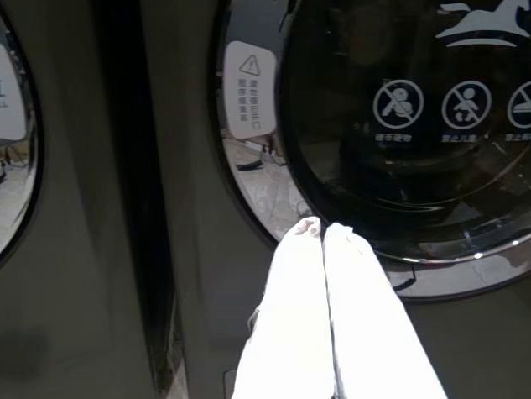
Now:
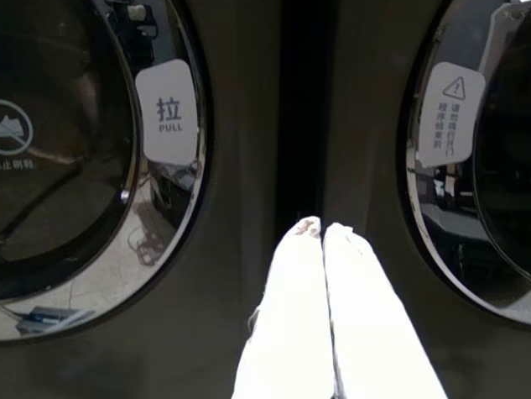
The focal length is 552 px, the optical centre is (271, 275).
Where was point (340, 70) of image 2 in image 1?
[148, 49]
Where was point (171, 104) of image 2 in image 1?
out of view
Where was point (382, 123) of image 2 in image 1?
[192, 99]
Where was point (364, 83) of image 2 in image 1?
[170, 61]
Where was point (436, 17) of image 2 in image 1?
out of view
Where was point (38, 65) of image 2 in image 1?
out of view
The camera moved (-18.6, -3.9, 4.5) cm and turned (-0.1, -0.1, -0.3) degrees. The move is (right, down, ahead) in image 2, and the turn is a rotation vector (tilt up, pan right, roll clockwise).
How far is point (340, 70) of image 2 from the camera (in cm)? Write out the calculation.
In image 1: (148, 49)
Lens distortion: small
Corrected for the turn = (148, 49) rotated by (0.1, 0.1, 0.3) degrees = (150, 47)
Parallax in x = 150 - 340 = -190 px
Pixels from centre = 150 - 271 = -121 px
Depth = (focal length × move right - pixels from centre × move ahead) / parallax = (552 × (-18.6) - (-121) × 4.5) / (-190) = (-10267.2 - (-544.5)) / (-190) = -9722.7 / (-190) = 51.2 cm
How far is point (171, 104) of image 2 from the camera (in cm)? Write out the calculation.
In image 1: out of view, so can't triangulate
Depth by eye ≈ 50.8 cm
